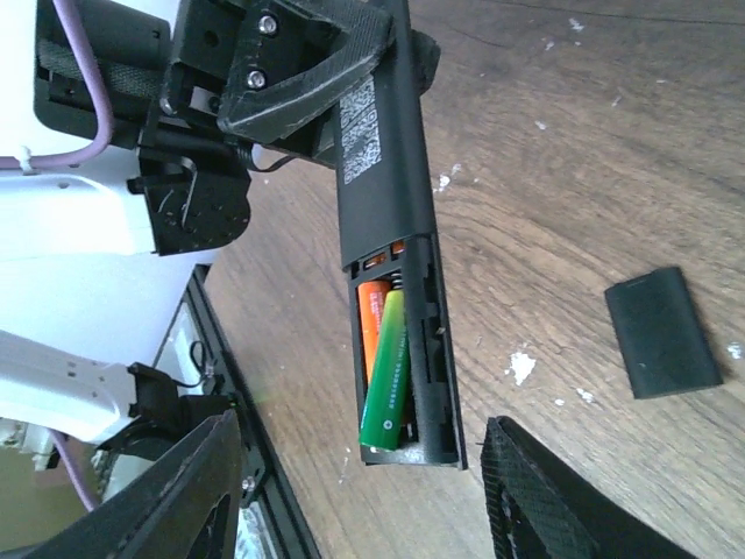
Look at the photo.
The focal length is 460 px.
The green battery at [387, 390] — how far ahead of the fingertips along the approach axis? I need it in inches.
0.9

